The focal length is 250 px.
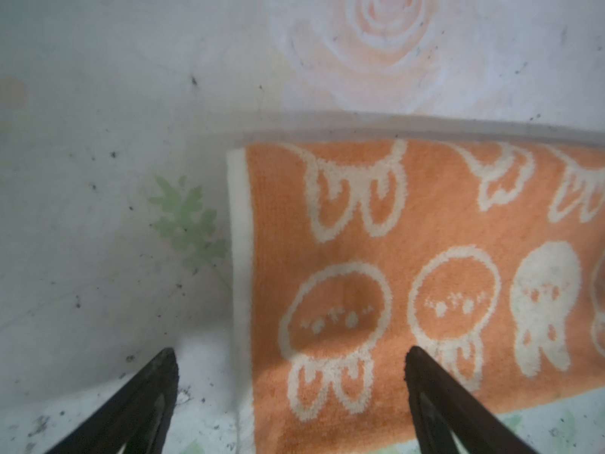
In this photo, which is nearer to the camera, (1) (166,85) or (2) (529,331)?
(1) (166,85)

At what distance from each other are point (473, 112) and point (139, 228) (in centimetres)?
14.9

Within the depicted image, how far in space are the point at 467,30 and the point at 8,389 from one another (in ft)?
0.725

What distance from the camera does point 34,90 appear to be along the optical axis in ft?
0.238

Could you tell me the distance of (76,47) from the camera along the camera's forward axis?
0.073 meters

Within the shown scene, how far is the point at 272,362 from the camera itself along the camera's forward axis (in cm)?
9.6

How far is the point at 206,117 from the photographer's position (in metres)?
0.088

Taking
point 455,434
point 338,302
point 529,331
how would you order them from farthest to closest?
point 529,331
point 338,302
point 455,434

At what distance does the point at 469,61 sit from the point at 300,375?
144 mm

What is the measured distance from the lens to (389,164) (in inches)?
3.47

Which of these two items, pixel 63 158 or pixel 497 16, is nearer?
pixel 63 158

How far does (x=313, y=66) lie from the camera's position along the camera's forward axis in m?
0.095

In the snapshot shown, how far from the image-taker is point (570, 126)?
0.139 metres

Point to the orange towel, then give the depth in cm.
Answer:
(449, 275), 11.2 cm

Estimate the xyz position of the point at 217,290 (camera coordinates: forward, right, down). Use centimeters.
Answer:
(10.2, -3.4, 2.4)

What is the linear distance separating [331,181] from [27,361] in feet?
0.397

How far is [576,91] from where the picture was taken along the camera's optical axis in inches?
5.33

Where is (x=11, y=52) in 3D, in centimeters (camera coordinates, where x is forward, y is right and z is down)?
(6.9, -8.5, -4.8)
